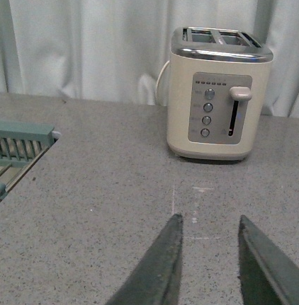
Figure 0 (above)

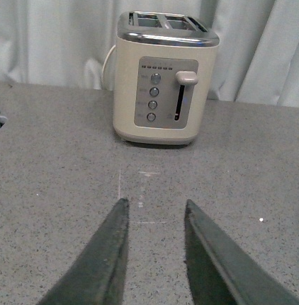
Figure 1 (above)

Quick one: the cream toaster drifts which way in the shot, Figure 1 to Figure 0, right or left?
Right
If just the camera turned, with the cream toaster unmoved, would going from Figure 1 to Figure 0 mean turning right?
No
